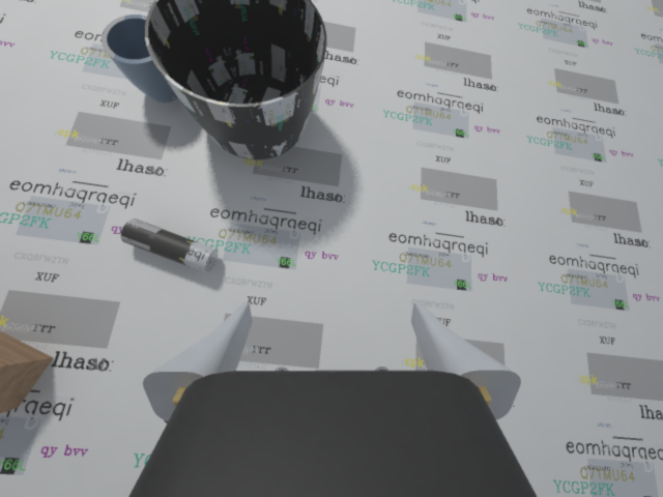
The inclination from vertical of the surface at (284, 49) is 10 deg.
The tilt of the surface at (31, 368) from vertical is 0 deg.
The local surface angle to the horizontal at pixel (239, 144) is 80 deg.
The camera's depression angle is 75 deg.
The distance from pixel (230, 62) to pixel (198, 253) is 189 millimetres.
